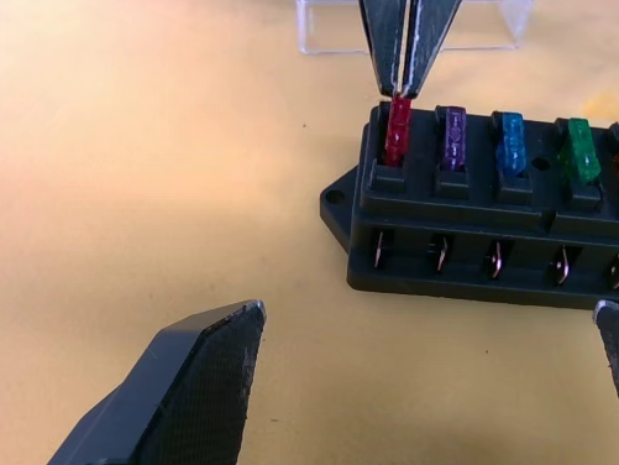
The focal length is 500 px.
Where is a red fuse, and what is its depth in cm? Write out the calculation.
Pixel: (397, 130)
Edge pixels: (393, 166), (402, 97)
Size in the image = √((402 − 393)² + (166 − 97)²) = 70 px
Real size ≈ 1.8 cm
Depth = focal length × real size / size in the image = 500 × 1.8 / 70 = 12.9 cm
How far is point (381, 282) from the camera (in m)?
0.142
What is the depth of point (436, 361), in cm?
13.3
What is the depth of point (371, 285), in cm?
14.3
